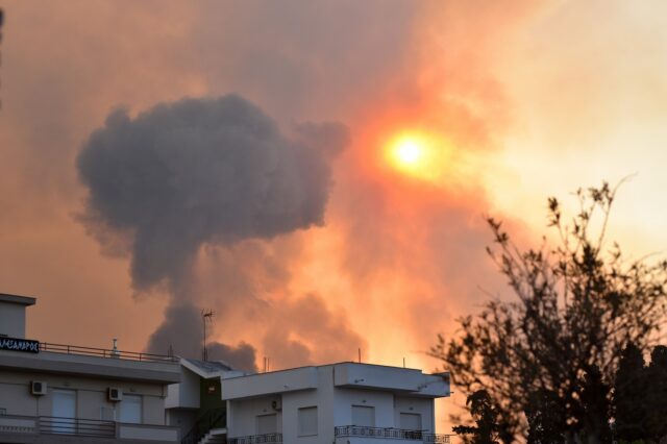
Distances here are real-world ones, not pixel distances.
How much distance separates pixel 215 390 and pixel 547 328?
53.9 metres

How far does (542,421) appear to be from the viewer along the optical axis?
115 feet

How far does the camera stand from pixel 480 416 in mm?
76375

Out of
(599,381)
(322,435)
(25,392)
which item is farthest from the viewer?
(322,435)

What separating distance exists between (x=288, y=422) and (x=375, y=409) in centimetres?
541

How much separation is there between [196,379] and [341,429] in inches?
541

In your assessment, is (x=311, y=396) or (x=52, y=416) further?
(x=311, y=396)

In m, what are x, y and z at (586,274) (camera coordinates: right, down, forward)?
(5.65, 1.18, 25.89)

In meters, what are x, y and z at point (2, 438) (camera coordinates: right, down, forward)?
(-13.97, 9.13, 48.88)

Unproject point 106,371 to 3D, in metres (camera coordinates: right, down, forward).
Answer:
(-10.70, 7.06, 54.62)

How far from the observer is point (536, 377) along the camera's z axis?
2555 centimetres

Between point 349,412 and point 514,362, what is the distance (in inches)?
1739

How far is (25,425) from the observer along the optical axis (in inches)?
1980

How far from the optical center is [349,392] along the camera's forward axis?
69500 mm

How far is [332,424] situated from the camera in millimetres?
68000

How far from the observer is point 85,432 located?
53.5 m

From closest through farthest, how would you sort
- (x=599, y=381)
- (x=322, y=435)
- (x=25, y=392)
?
(x=599, y=381), (x=25, y=392), (x=322, y=435)

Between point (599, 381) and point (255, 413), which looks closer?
point (599, 381)

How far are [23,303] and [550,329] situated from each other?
118 feet

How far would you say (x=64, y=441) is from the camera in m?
51.0

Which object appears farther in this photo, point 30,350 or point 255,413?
point 255,413

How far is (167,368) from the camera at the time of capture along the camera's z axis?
188ft

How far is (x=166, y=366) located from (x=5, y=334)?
26.2 ft
